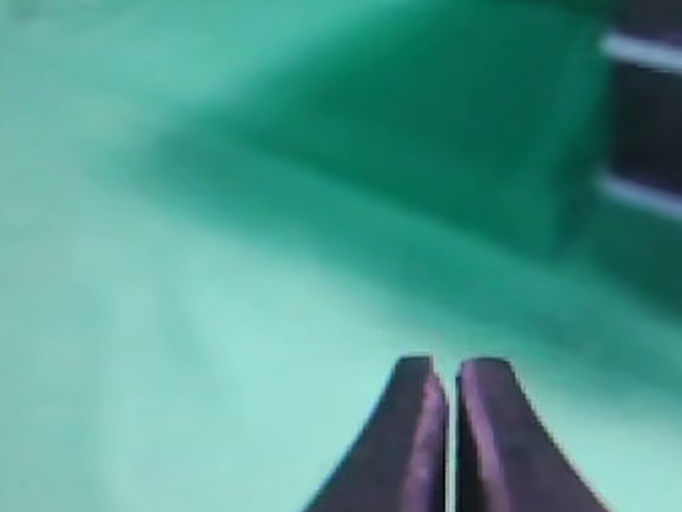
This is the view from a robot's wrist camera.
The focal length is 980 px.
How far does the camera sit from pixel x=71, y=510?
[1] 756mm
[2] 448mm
[2]
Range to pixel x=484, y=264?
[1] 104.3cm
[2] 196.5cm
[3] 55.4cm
[3]
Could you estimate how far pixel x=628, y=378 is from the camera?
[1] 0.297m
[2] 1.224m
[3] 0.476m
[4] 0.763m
[3]
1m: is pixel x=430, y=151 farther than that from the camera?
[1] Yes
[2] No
[2]
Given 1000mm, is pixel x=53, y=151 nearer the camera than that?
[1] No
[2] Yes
[2]
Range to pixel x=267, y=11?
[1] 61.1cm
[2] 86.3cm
[2]
